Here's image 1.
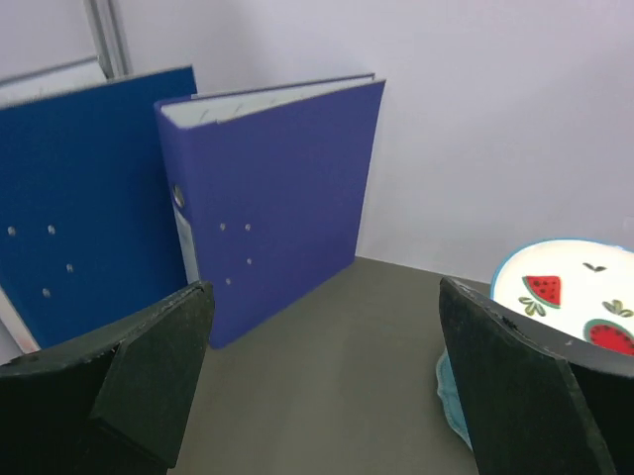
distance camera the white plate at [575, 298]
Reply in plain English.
31.9 centimetres.
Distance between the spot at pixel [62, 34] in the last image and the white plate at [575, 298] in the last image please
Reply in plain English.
Close to 64.4 centimetres.
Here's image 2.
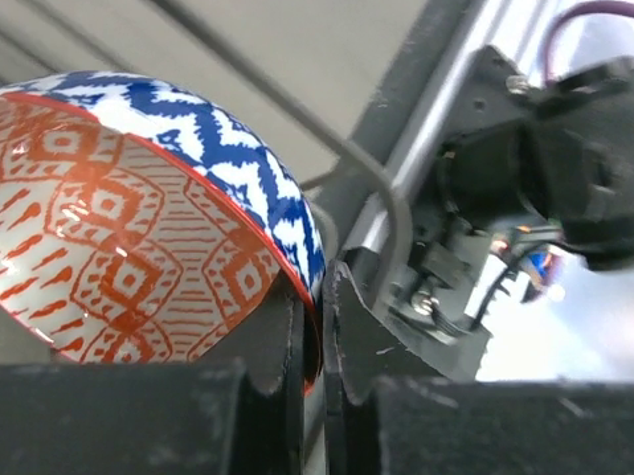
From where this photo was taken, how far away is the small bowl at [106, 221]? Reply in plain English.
17.2 centimetres, roughly.
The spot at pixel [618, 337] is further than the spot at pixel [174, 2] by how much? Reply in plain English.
My estimate is 16.8 centimetres.
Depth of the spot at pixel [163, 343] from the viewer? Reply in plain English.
Its depth is about 18.1 centimetres.
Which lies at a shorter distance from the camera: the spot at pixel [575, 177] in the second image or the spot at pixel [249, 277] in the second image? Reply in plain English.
The spot at pixel [249, 277] in the second image is closer.
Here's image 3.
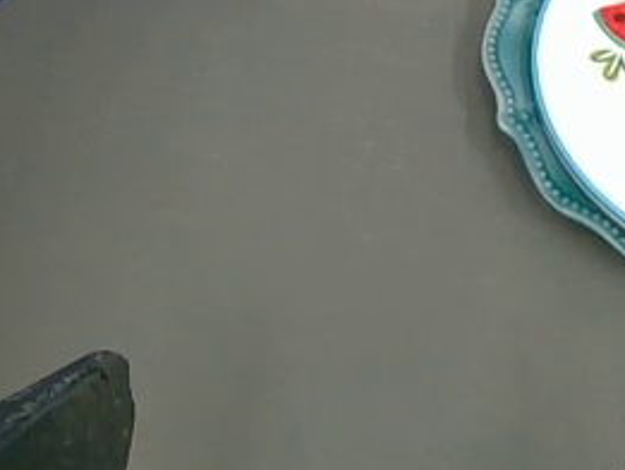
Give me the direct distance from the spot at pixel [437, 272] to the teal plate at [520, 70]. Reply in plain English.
approx 9.4 centimetres
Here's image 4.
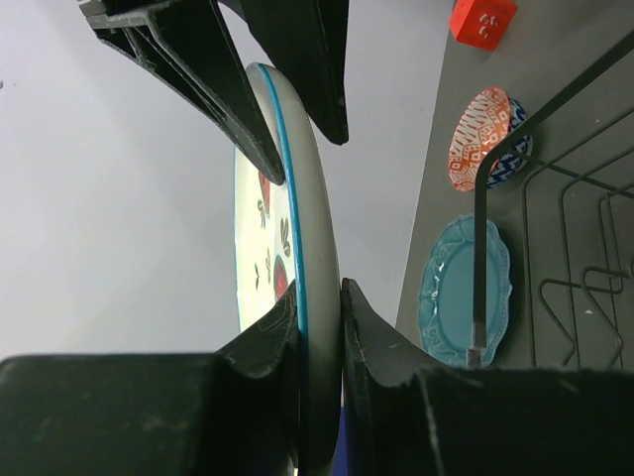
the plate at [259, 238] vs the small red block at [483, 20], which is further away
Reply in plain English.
The small red block is further away.
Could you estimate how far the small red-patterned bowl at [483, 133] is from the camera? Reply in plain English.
I'd estimate 47.5 centimetres.
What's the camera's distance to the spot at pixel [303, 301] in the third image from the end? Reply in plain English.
The depth is 11.2 centimetres.
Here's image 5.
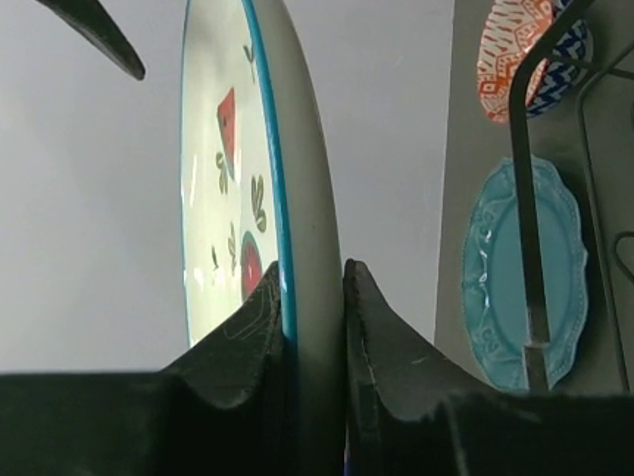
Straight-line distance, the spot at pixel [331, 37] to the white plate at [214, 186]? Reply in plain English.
approx 49.3 centimetres
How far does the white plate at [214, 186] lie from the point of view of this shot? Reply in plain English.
The depth is 25.7 centimetres.
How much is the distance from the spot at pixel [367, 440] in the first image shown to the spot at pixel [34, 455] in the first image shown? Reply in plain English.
Somewhere around 44.3 centimetres.
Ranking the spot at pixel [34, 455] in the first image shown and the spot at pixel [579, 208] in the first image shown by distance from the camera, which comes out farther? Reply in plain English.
The spot at pixel [579, 208] in the first image shown sits farther back.
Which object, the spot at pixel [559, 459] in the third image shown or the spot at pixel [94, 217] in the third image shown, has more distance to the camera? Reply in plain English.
I think the spot at pixel [94, 217] in the third image shown.
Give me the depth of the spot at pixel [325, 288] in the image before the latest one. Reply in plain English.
Estimated at 10.0 centimetres.
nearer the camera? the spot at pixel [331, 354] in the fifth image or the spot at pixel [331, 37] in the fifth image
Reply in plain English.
The spot at pixel [331, 354] in the fifth image is closer to the camera.
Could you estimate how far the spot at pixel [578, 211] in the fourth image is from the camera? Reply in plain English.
The camera is 34.1 centimetres from the spot at pixel [578, 211] in the fourth image.
